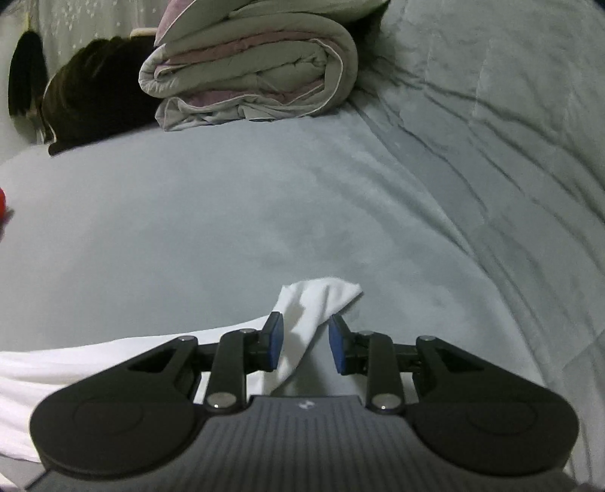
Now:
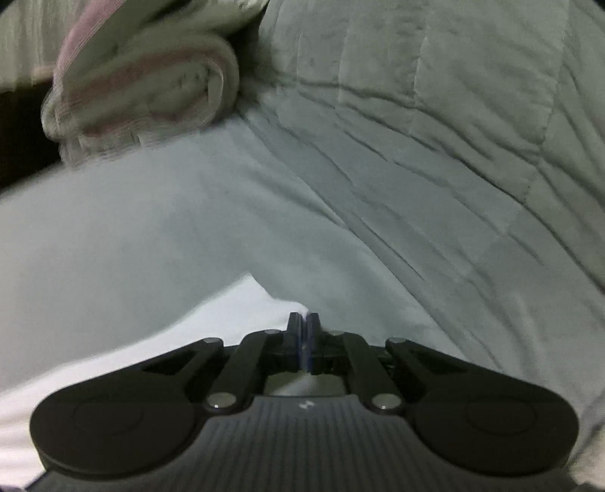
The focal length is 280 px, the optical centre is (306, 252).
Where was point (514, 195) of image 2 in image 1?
out of view
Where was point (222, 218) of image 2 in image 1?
[340, 219]
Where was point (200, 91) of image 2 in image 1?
[316, 75]
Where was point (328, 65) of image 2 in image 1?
[463, 74]
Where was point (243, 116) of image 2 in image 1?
[359, 110]
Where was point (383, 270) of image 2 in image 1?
[510, 319]
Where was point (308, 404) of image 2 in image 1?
on the gripper
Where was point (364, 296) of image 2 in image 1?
[489, 345]
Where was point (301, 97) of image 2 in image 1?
[428, 102]
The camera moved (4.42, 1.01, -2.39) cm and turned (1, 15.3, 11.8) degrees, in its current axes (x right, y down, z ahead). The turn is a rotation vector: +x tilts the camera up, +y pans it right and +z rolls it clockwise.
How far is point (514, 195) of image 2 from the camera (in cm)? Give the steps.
Match in image 1: out of view, so can't triangulate
Estimated depth ≈ 15.0 cm
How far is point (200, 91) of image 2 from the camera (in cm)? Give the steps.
Match in image 1: (316, 75)
Lens distortion: too large to triangulate
Estimated depth ≈ 49.6 cm
